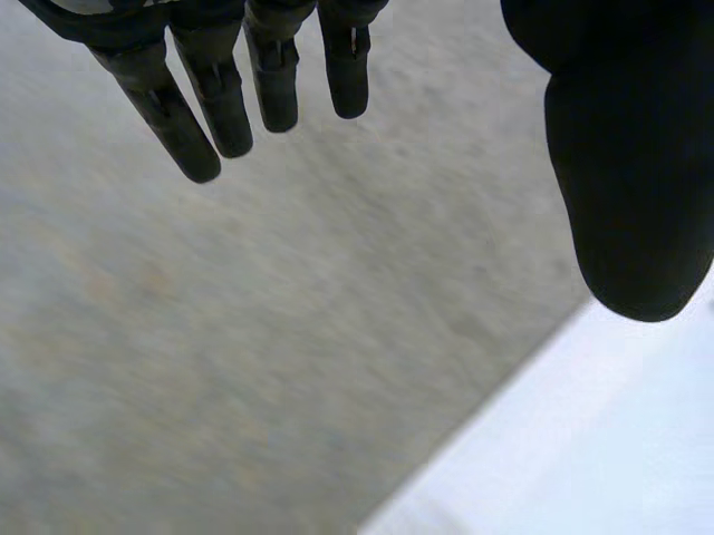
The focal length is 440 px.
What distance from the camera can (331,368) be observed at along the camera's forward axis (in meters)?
0.565

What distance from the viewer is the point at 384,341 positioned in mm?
587

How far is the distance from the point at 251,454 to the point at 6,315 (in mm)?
314

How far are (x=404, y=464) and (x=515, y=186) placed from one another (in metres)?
0.430

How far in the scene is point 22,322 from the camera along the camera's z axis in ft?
1.573

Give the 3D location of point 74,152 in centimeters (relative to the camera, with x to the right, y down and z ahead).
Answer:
(-33.2, -14.0, 50.8)

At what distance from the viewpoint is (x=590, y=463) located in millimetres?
440

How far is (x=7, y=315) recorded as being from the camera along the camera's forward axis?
0.476 metres

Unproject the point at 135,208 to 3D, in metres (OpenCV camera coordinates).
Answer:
(-0.265, -0.074, 0.520)

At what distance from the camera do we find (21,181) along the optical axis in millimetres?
492

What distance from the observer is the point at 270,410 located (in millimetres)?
540

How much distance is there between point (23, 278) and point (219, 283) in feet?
0.687

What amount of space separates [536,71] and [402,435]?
58.4cm

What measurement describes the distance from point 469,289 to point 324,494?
1.098 feet

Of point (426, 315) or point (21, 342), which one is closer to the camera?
point (21, 342)

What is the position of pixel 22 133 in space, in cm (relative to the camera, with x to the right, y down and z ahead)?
(-38.4, -15.8, 49.7)

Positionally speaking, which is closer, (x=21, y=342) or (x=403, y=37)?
(x=21, y=342)

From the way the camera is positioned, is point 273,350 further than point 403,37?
No

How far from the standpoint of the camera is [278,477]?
536 millimetres

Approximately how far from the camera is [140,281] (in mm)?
514

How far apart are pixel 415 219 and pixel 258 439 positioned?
0.354 meters
